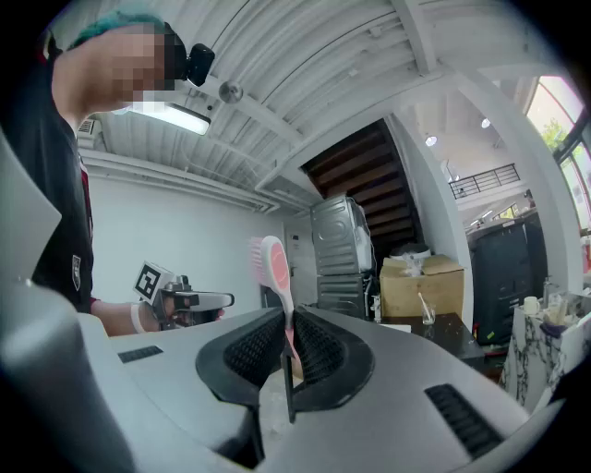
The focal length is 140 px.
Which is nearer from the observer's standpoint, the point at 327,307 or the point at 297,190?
the point at 327,307

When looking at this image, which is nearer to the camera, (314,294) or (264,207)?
(264,207)

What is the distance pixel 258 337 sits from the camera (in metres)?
0.073

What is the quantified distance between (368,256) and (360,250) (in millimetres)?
160

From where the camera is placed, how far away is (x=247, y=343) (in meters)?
0.063

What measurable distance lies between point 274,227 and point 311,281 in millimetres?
1629

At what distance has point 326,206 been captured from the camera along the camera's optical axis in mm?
1557

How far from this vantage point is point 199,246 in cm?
202.5

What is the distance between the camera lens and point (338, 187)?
2.226 m

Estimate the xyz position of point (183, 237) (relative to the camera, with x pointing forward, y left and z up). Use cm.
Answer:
(187.2, 177.5, -3.0)

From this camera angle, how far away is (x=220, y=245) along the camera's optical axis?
2.279 meters

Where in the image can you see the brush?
(274, 269)

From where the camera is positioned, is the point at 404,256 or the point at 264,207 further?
the point at 264,207

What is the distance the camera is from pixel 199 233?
206.0cm

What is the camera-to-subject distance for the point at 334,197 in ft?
4.914

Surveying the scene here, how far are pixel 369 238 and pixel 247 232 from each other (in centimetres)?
218.5

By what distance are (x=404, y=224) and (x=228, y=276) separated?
3339 mm

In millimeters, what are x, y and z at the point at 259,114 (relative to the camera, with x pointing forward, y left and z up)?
(1150, 362, 1264)
